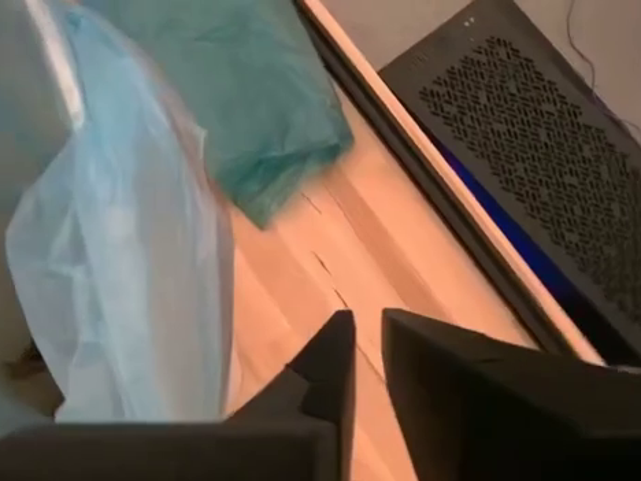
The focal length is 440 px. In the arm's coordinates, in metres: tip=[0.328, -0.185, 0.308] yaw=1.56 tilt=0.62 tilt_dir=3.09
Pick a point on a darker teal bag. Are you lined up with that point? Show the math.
Darker teal bag: pixel (254, 95)
Where the gripper would land, going straight down: (320, 357)
Error right in the image ≈ -0.072 m
Error up in the image ≈ 0.244 m
Image right, in the arm's axes = (cos(yaw), sin(yaw)) = (cos(1.56), sin(1.56)) = (0.011, 1.000)
Image up, in the arm's axes = (-sin(yaw), cos(yaw)) = (-1.000, 0.011)
Move = error right * image right + error up * image up = -0.072 * (0.011, 1.000) + 0.244 * (-1.000, 0.011) = (-0.245, -0.069) m
New position = tip + move = (0.328, -0.185) + (-0.245, -0.069) = (0.083, -0.254) m
Length of the move = sqrt((-0.245)^2 + (-0.069)^2) = 0.255 m
Lined up (within 0.02 m)? 0.255 >= 0.02, so no
